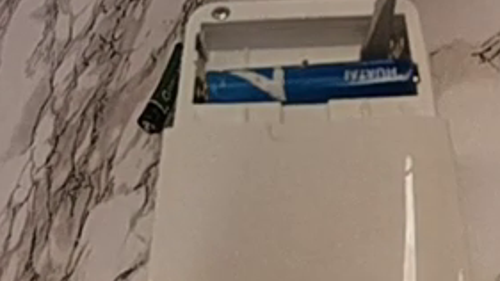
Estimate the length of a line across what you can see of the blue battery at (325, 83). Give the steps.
True size ≈ 4.2 cm
Opposite edges: (206, 90), (418, 78)
Size in the image = √((418 − 206)² + (90 − 78)²) = 212 px
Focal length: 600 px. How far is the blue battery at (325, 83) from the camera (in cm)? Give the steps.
Depth = focal length × true size ÷ size in the image = 600 × 4.2 ÷ 212 = 11.9 cm
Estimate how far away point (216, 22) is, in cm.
13.2
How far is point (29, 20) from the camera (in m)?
0.368
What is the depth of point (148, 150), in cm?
24.0
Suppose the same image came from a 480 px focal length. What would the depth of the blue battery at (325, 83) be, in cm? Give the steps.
Depth = focal length × true size ÷ size in the image = 480 × 4.2 ÷ 212 = 9.5 cm
